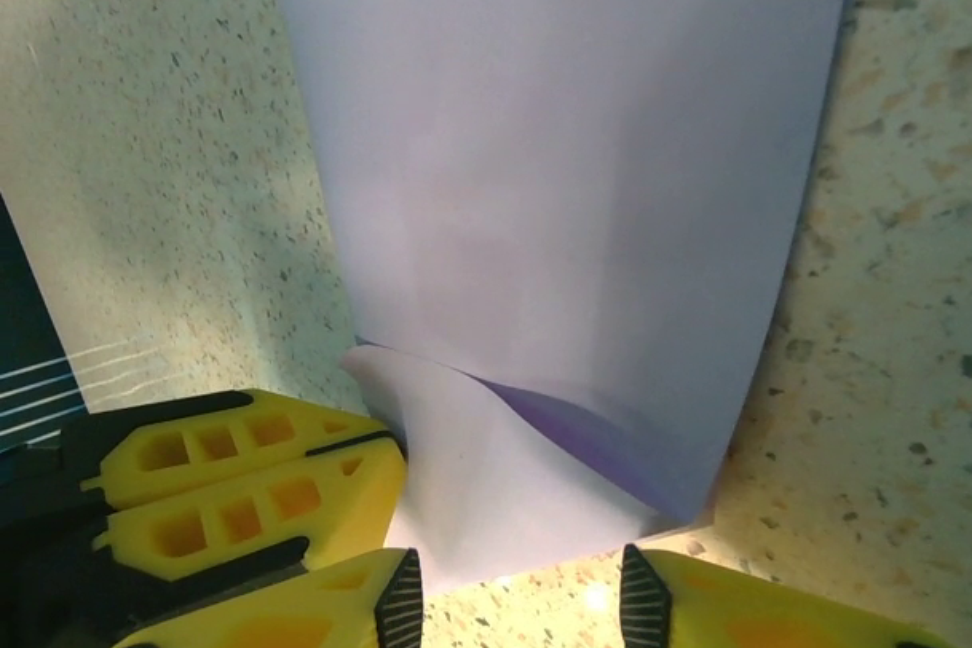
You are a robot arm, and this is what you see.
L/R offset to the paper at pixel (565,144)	0.6 centimetres to the right
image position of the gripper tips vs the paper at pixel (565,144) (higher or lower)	lower
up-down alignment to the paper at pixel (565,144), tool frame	5.8 centimetres up
